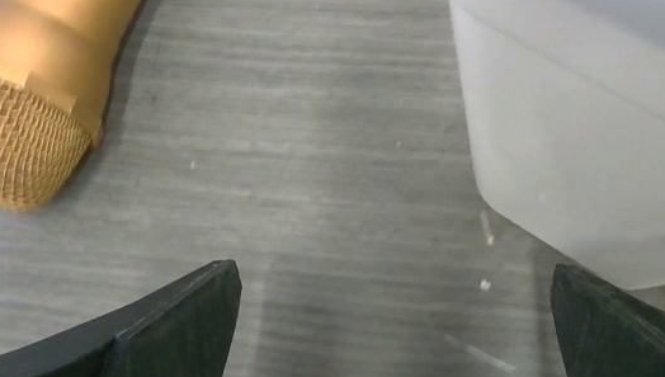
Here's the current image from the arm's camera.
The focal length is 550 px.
### Work out which of the spot at pixel (x=108, y=343) and the spot at pixel (x=251, y=292) is closer to the camera.
The spot at pixel (x=108, y=343)

### Which is the more faraway one, the spot at pixel (x=189, y=202) or the spot at pixel (x=397, y=364)?
The spot at pixel (x=189, y=202)

### how far away is the spot at pixel (x=251, y=292) from the spot at pixel (x=108, y=343)
(Unit: centimeters)
8.0 cm

### Tell me the distance from the camera to the spot at pixel (x=231, y=187). (Unit: centimeters)
18.9 cm

### The spot at pixel (x=409, y=45) — depth in centimeters?
19.5 cm

### In this picture, how far from the camera is the spot at pixel (x=276, y=164) in centimeters?
18.8 cm

